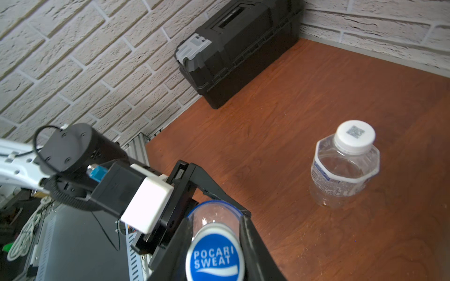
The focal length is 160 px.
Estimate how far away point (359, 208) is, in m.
0.290
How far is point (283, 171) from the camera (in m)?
0.375
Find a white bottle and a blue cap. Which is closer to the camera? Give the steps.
White bottle: at (346, 163), depth ≈ 17.5 cm
Blue cap: at (214, 259), depth ≈ 6.8 cm
Comparison: 6.8 < 17.5
Closer: blue cap
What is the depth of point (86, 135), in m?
0.169
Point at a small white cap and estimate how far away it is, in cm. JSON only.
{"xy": [354, 138], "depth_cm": 15.5}
